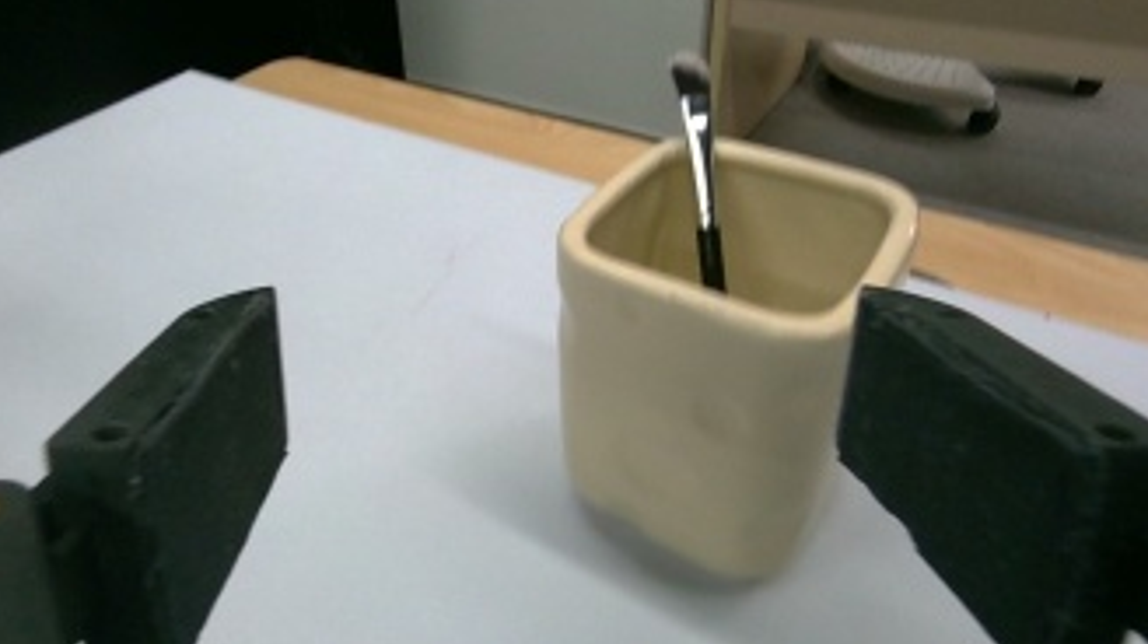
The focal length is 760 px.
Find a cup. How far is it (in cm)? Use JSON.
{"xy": [701, 369], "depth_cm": 18.5}
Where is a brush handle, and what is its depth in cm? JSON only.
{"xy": [712, 243], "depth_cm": 23.1}
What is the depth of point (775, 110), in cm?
182.7
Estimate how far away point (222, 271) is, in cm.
39.5
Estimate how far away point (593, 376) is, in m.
0.215
